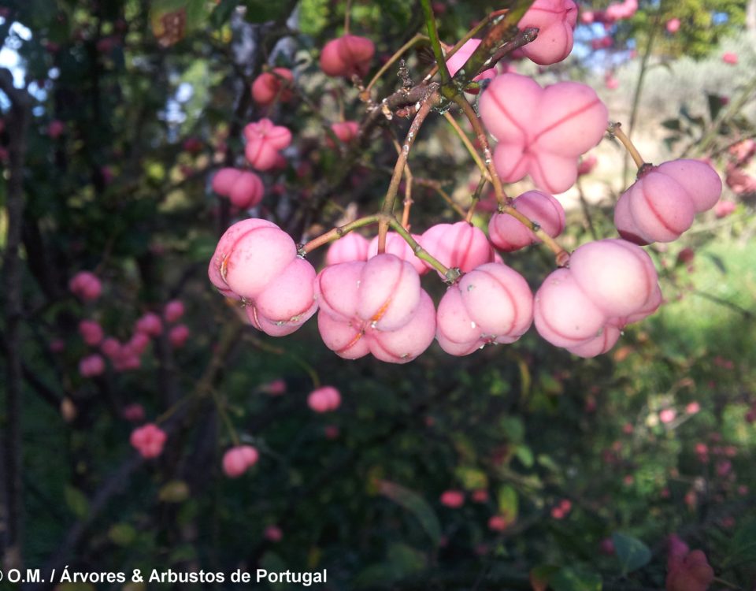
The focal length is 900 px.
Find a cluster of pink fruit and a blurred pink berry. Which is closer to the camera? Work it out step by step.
Cluster of pink fruit: at (136, 340), depth ≈ 32.3 cm
Blurred pink berry: at (347, 56), depth ≈ 20.5 cm
Comparison: 20.5 < 32.3
Closer: blurred pink berry
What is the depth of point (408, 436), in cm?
35.7
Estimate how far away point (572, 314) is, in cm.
14.6
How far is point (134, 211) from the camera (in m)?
0.320
